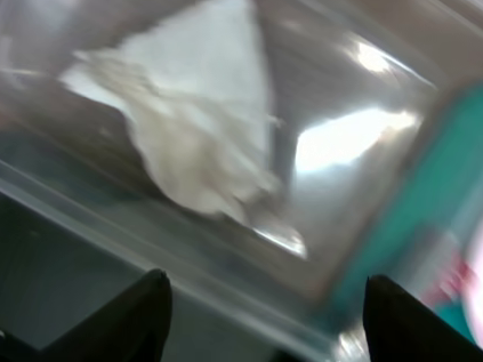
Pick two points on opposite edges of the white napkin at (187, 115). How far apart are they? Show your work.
Real size ~ 12.3 cm
Opposite edges: (152, 29), (229, 216)
Size in pixels = sqrt((229 - 152)**2 + (216 - 29)**2) = 202 px
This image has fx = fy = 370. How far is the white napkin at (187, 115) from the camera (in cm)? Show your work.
Distance from the camera = focal length * real size / size in pixels = 370 * 12.3 / 202 = 22.5 cm
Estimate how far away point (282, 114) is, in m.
0.267
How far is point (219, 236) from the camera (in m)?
0.277
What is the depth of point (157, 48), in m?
0.222
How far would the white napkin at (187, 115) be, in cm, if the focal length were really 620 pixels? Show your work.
Distance from the camera = focal length * real size / size in pixels = 620 * 12.3 / 202 = 37.8 cm
